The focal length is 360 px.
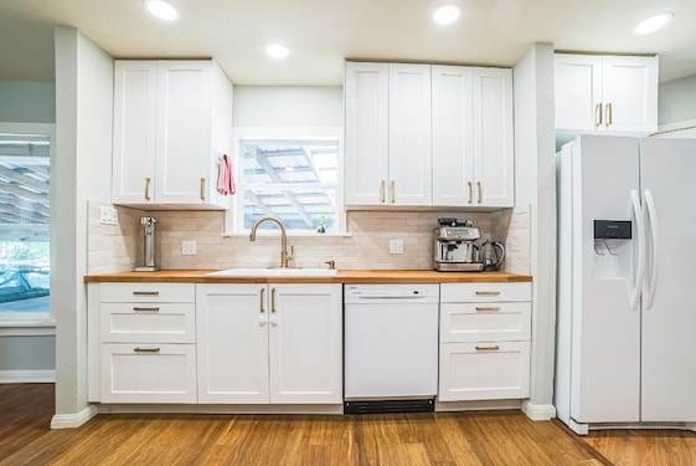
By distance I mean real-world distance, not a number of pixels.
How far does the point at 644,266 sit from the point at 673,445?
3.36ft

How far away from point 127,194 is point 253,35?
140cm

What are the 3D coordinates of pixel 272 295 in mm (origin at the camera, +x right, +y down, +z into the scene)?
(-482, 399, 2356)

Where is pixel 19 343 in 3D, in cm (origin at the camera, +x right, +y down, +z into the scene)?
(-270, 91, 309)

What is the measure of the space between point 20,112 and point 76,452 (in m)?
2.73

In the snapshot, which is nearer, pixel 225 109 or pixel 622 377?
pixel 622 377

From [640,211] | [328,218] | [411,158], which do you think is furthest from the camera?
[328,218]

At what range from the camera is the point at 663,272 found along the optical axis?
6.91 feet

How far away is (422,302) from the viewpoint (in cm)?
237

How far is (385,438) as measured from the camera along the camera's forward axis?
2.12 metres

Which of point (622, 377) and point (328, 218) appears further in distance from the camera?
point (328, 218)

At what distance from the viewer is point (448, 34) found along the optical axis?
2281mm

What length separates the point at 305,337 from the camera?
93.1 inches

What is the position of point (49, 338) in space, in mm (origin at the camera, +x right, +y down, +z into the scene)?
(-2475, 876, 3103)

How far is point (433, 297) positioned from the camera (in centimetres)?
237

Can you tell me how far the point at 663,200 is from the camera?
6.94ft

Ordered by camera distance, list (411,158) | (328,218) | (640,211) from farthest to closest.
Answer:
(328,218) → (411,158) → (640,211)

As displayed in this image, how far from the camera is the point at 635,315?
6.92ft

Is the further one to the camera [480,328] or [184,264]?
[184,264]

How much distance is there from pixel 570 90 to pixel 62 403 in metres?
3.85

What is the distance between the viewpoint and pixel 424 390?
236 cm

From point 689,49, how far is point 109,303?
4167 millimetres

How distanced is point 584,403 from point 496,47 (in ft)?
7.58
